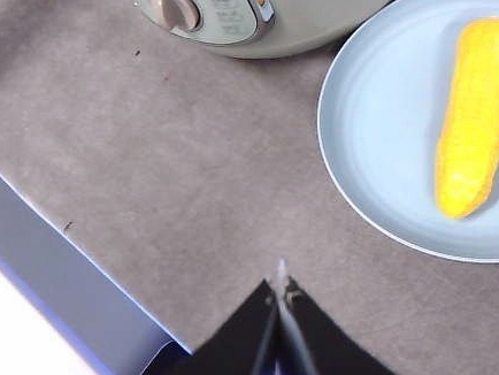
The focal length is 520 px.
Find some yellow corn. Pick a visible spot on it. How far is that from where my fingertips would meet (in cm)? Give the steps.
Where the fingertips would meet: at (278, 290), depth ≈ 13.4 cm
Yellow corn: at (491, 43), depth ≈ 32.0 cm
Ahead = object depth - fingertip depth = 32.0 - 13.4 = 18.6 cm
Right of the fingertips ≈ 13.0 cm
Down from the fingertips ≈ -11.6 cm
Total distance = √(ahead² + right² + down²) = √(18.6² + 13.0² + (-11.6)²) = 25.5 cm
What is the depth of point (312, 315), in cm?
10.7
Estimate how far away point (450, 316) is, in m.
0.309
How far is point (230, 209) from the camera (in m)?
0.371
